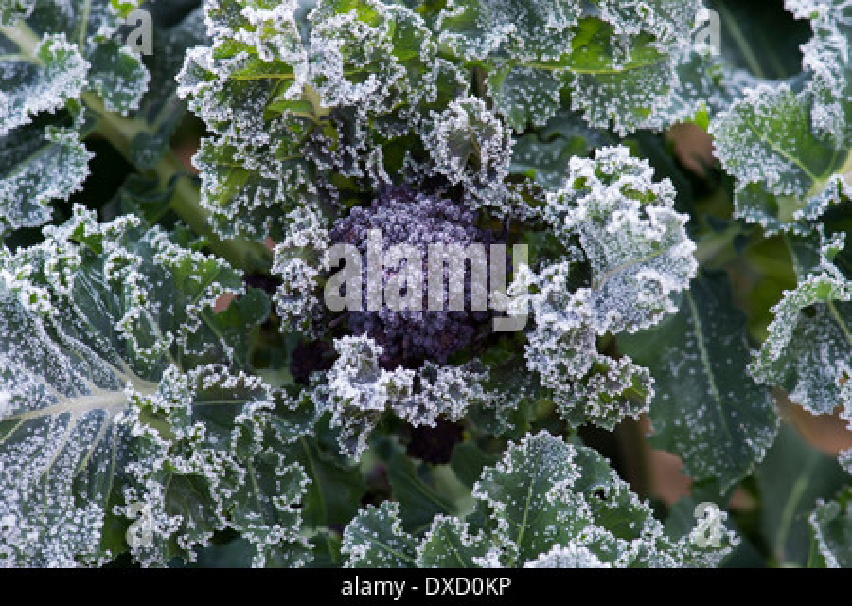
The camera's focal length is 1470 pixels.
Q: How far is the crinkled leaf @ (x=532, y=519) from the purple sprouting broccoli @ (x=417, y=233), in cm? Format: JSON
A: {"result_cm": 12.0}
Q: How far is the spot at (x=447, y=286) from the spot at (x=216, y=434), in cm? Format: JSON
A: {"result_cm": 11.1}
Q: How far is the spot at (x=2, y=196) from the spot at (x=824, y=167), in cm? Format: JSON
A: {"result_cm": 34.8}
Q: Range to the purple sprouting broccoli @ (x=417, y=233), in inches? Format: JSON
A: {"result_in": 21.7}
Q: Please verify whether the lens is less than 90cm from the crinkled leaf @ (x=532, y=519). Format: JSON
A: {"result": true}
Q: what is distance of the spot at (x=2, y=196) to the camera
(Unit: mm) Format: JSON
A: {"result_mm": 619}
